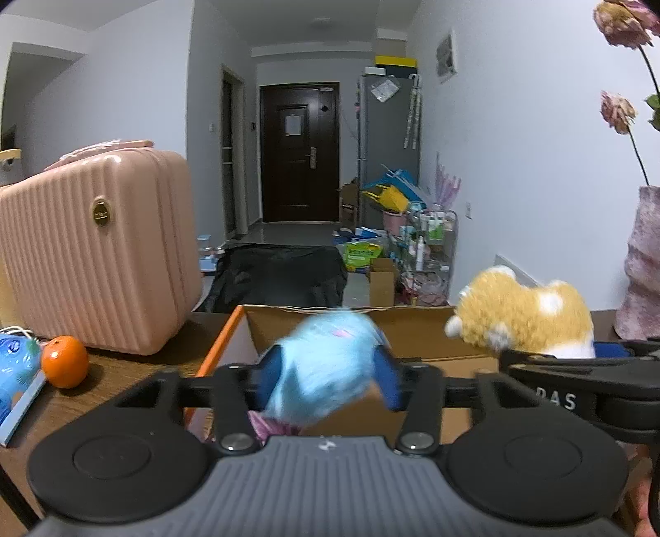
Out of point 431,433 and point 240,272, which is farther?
point 240,272

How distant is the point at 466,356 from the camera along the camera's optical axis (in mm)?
324

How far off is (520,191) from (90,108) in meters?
3.476

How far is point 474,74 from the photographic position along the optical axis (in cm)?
128.4

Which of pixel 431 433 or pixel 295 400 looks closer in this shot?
pixel 431 433

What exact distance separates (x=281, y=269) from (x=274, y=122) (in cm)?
380.2

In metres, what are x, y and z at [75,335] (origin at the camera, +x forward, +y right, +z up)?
(0.293, -0.327, -0.076)

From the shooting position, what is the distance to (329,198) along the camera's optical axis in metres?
4.550

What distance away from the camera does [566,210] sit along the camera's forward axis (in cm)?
75.7

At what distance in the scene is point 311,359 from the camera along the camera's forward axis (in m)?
0.149

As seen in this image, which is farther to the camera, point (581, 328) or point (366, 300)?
point (366, 300)

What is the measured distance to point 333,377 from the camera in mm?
141

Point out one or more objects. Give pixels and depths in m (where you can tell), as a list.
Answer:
- pink suitcase [99,248]: 0.252 m
- blue packet [17,364]
- cardboard box [440,333]
- wooden table [124,372]: 0.289 m
- blue plush toy [326,368]: 0.144 m

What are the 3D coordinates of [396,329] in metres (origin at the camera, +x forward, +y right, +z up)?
(0.310, 0.070, -0.055)

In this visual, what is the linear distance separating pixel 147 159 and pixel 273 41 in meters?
4.425

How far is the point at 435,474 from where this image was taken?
1.88 inches

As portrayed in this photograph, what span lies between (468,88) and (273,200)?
11.729 ft

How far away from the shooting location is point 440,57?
1.672 metres
